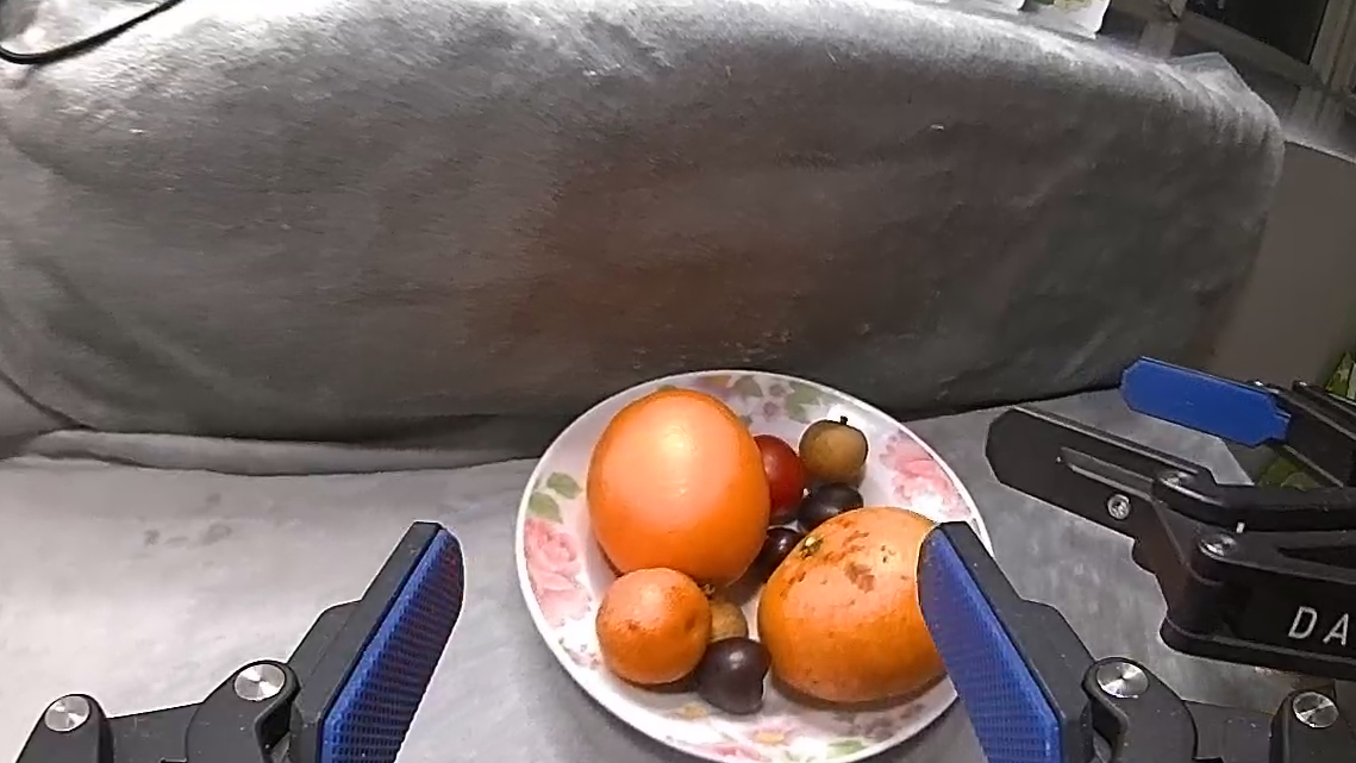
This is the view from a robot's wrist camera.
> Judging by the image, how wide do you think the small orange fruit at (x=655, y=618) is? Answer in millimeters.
35 millimeters.
